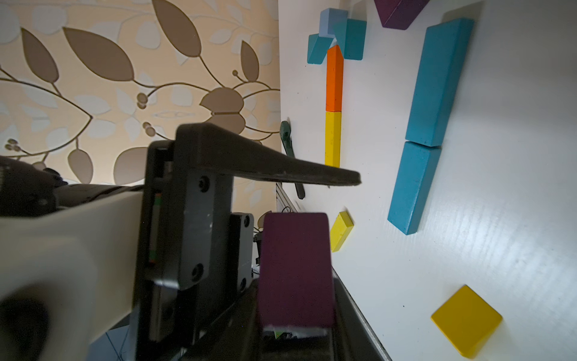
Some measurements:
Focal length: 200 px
Which one's nearer, the spot at x=441, y=239 or the spot at x=304, y=62? Answer: the spot at x=441, y=239
the spot at x=116, y=136 vs the spot at x=489, y=307, which is further away Answer: the spot at x=116, y=136
What distance is the spot at x=510, y=96 from the camera at (meters)? Answer: 0.133 meters
Which one is more in the foreground, the spot at x=117, y=154 or the spot at x=450, y=169? Answer: the spot at x=450, y=169
Could you work out the distance between the spot at x=510, y=96 and the spot at x=441, y=239 (meters)? Answer: 0.119 meters
Between the spot at x=116, y=136 and the spot at x=304, y=62, how far is it (meters)? Answer: 0.571 meters
